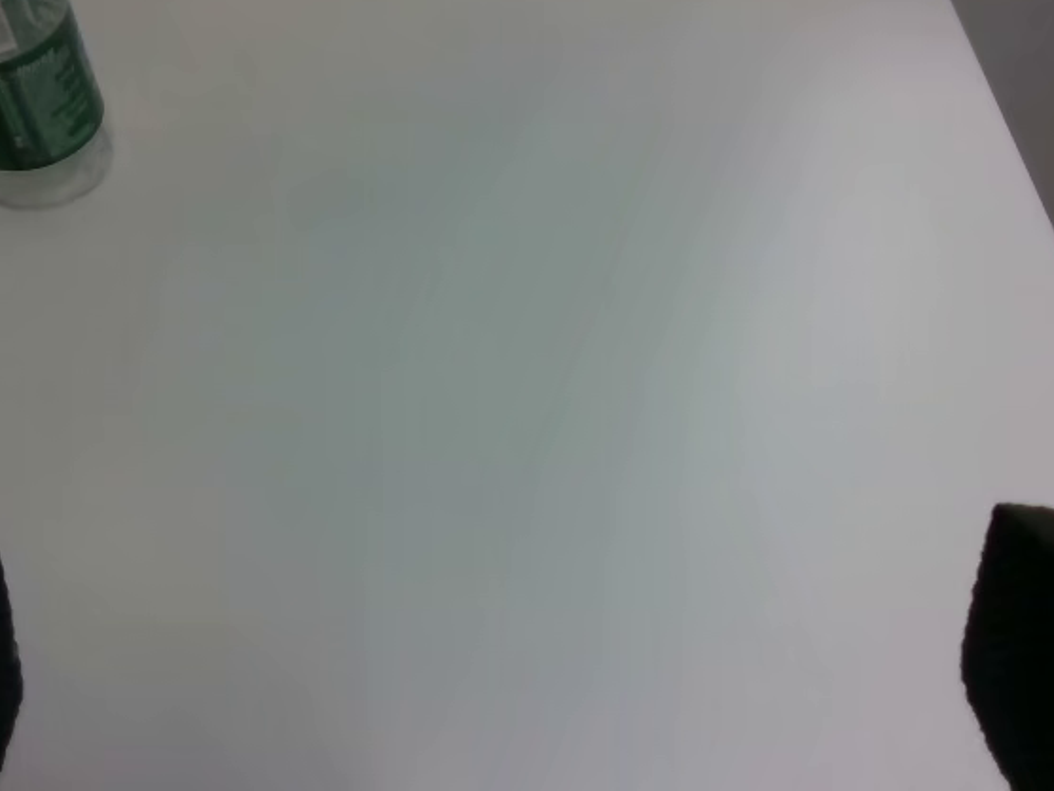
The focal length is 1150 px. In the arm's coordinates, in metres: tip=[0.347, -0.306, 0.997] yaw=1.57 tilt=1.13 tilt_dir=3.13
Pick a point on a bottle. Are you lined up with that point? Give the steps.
Bottle: at (4, 71)
Where the gripper would land if lowered straight down: below the picture
Offset right in the picture ≈ -0.145 m
Offset up in the picture ≈ 0.266 m
Picture right, in the arm's axes = (cos(yaw), sin(yaw)) = (cos(1.57), sin(1.57)) = (0.001, 1.000)
Picture up, in the arm's axes = (-sin(yaw), cos(yaw)) = (-1.000, 0.001)
Move = offset right * picture right + offset up * picture up = -0.145 * (0.001, 1.000) + 0.266 * (-1.000, 0.001) = (-0.266, -0.145) m
Target = tip + move = (0.347, -0.306) + (-0.266, -0.145) = (0.081, -0.451) m
Distance to move = sqrt((-0.266)^2 + (-0.145)^2) = 0.303 m
Lined up (within 0.02 m)? 0.303 >= 0.02, so no
